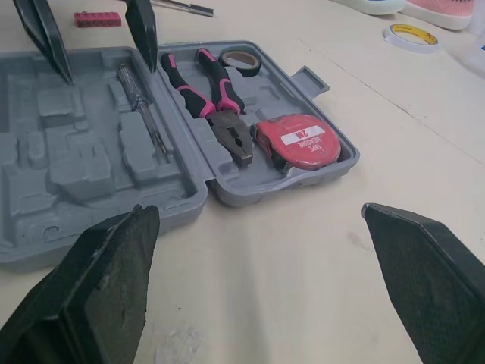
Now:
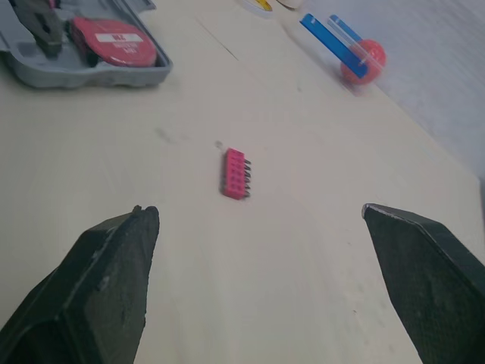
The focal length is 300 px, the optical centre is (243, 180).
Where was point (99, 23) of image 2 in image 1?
[282, 123]
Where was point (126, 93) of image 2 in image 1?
[312, 193]
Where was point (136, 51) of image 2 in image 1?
[321, 146]
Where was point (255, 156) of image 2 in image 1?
hidden
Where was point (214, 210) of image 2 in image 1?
hidden
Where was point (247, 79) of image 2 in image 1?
[432, 141]
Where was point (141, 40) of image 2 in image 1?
[323, 131]
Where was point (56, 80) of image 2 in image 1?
[254, 198]
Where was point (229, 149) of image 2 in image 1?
hidden
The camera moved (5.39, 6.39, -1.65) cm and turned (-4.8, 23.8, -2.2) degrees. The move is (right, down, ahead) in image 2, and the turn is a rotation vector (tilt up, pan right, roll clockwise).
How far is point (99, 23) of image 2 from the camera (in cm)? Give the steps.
Match in image 1: (282, 123)
Lens distortion: small
Corrected for the turn = (282, 123) rotated by (4.8, -23.8, 2.2) degrees = (157, 93)
Parallax in y = 93 - 23 = 70 px
Pixels from centre = 93 - 180 = -87 px
Depth = (focal length * move down - pixels from centre * move ahead) / parallax = (300 * 6.39 - (-87) * (-1.65)) / 70 = (1917 - 143.55) / 70 = 1773.45 / 70 = 25.3 cm
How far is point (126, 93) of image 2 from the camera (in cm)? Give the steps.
Match in image 1: (312, 193)
Lens distortion: small
Corrected for the turn = (312, 193) rotated by (4.8, -23.8, 2.2) degrees = (185, 168)
Parallax in y = 168 - 93 = 75 px
Pixels from centre = 168 - 180 = -12 px
Depth = (focal length * move down - pixels from centre * move ahead) / parallax = (300 * 6.39 - (-12) * (-1.65)) / 75 = (1917 - 19.8) / 75 = 1897.2 / 75 = 25.3 cm
